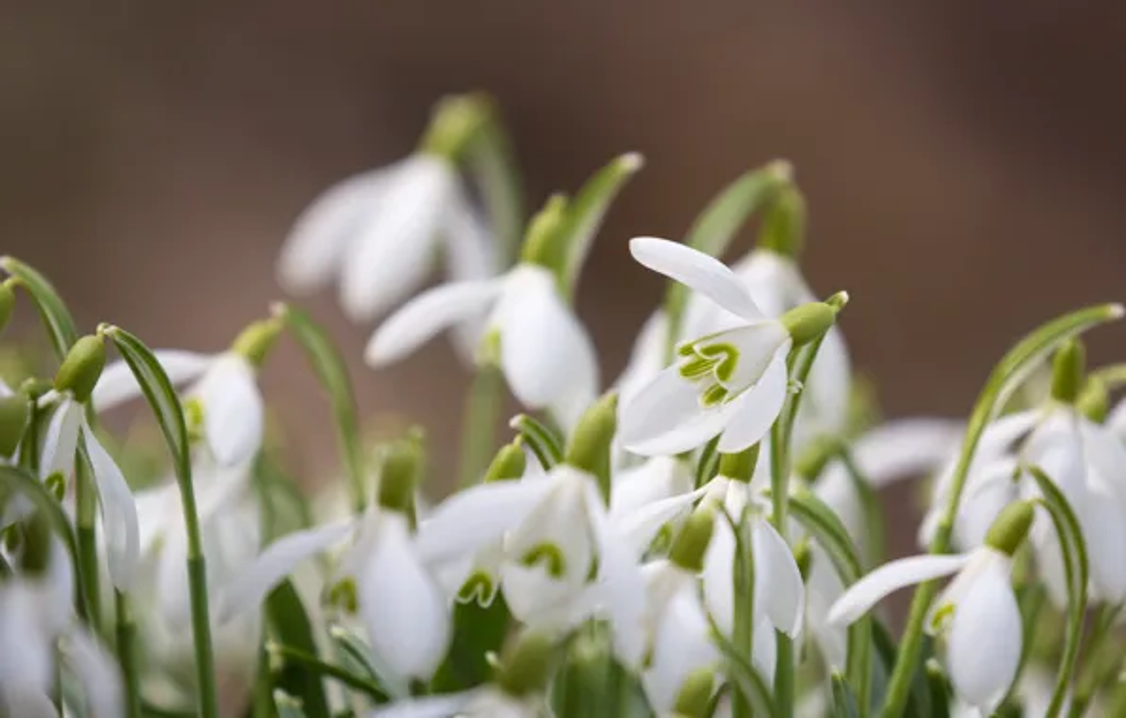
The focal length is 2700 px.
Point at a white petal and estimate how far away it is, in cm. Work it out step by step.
Pixel: (401, 603)
Endpoints: (380, 514), (422, 679)
Size in pixels = √((422 - 380)² + (679 - 514)²) = 170 px
True size ≈ 1.9 cm
Distance from the camera = focal length × true size / size in pixels = 2700 × 1.9 / 170 = 30.2 cm
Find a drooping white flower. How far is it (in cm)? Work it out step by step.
Pixel: (518, 331)
Endpoints: (403, 307), (596, 361)
Size in pixels = √((596 - 403)² + (361 - 307)²) = 200 px
True size ≈ 3.0 cm
Distance from the camera = focal length × true size / size in pixels = 2700 × 3.0 / 200 = 40.5 cm
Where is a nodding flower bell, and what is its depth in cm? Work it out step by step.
Pixel: (99, 460)
Endpoints: (70, 348), (127, 588)
Size in pixels = √((127 - 70)² + (588 - 348)²) = 247 px
True size ≈ 3.0 cm
Distance from the camera = focal length × true size / size in pixels = 2700 × 3.0 / 247 = 32.8 cm
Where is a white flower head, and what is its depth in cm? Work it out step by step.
Pixel: (711, 365)
Endpoints: (699, 444), (724, 267)
Size in pixels = √((724 - 699)² + (444 - 267)²) = 179 px
True size ≈ 2.2 cm
Distance from the camera = focal length × true size / size in pixels = 2700 × 2.2 / 179 = 33.2 cm
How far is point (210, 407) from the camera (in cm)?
37.5
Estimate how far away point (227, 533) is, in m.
0.401
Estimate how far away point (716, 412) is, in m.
0.328
